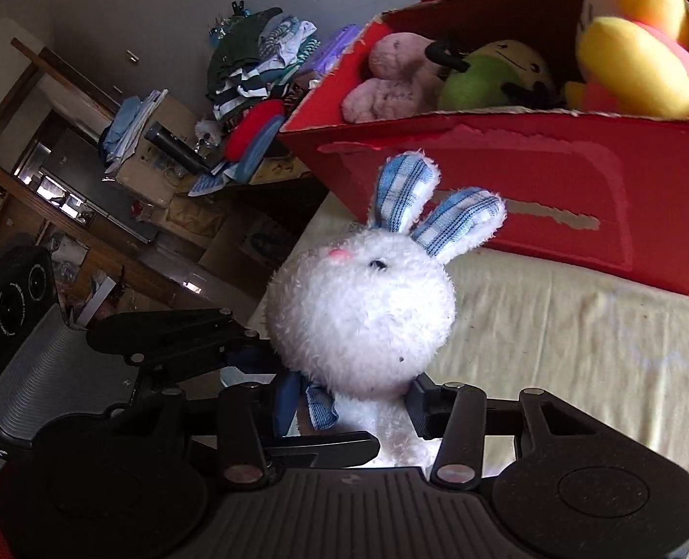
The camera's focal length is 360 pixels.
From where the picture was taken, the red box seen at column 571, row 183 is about 14.1 centimeters away.
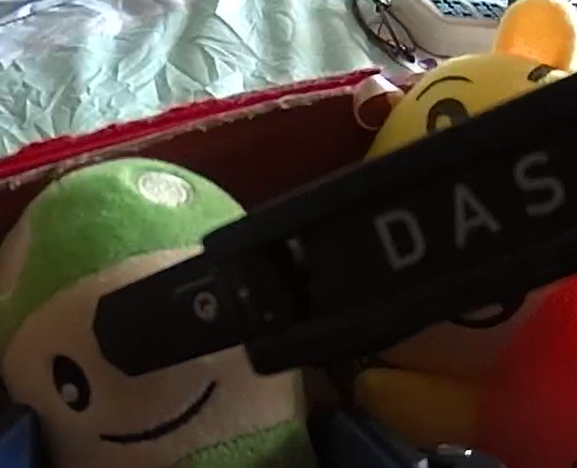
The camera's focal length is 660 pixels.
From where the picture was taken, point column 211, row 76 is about 46.5 centimeters away.
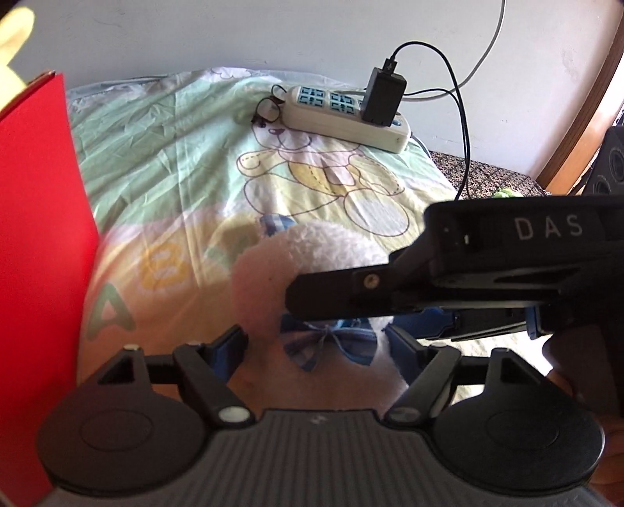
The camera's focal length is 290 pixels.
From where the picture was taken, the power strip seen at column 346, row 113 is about 33.3 centimeters away.
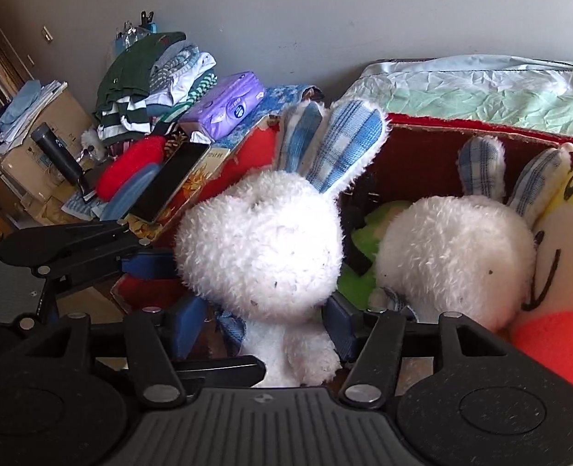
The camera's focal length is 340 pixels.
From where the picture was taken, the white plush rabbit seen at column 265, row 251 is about 13.1 centimeters away.
